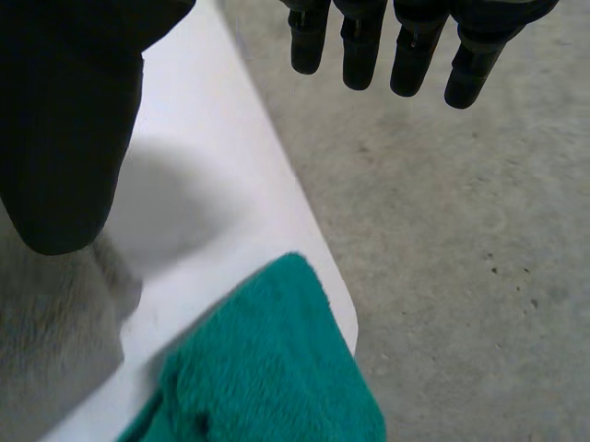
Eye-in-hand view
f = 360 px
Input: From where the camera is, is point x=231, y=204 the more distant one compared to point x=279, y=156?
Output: No
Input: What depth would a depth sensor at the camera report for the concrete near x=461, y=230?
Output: It's roughly 51.2 centimetres from the lens.
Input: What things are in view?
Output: Green cloth, grey cloth, white surface, concrete floor, black gripper fingers.
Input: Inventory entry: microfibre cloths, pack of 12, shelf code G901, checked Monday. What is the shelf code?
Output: The shelf code is G901.
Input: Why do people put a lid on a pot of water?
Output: A lid keeps heat in, so the water boils faster.
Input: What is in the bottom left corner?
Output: It is a fuzzy grey cloth that looks like a towel.
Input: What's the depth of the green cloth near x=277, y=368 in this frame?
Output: Roughly 17.1 centimetres.
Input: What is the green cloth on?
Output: The green cloth is on the white surface, hanging over its edge.
